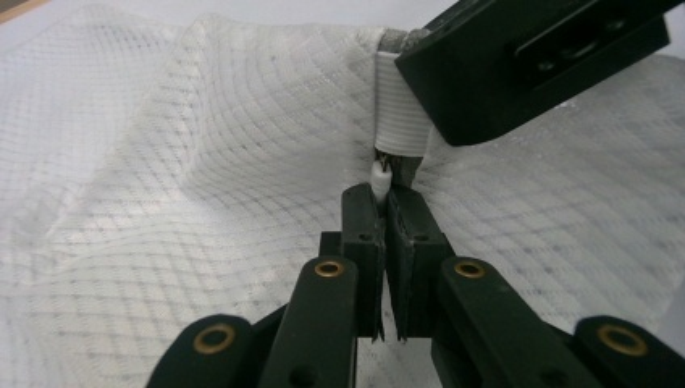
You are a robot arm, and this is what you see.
| nearer the camera, the point at <312, 167> or the point at <117, 84> | The point at <312, 167>. |
| Distance (the point at <121, 223>, the point at <298, 151>) | 3.2 inches. |
| camera-to-point at <298, 151> distance | 4.9 inches. |
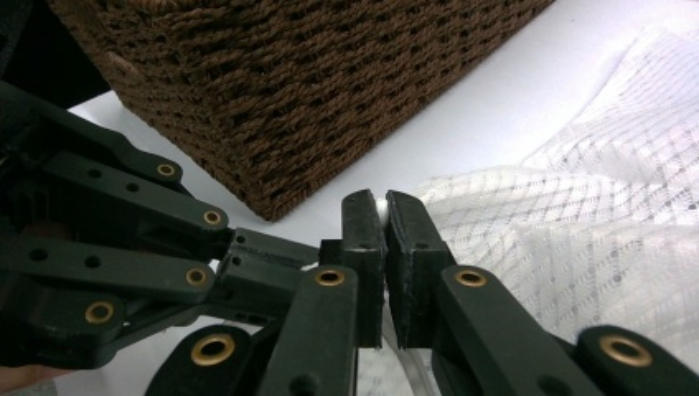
| nearer the camera, the point at <213, 56> or the point at <487, 30> | The point at <213, 56>. |
| Distance (the point at <193, 27>, the point at <521, 25>) | 10.9 inches. |
| camera-to-point at <521, 25> distance | 11.9 inches. |
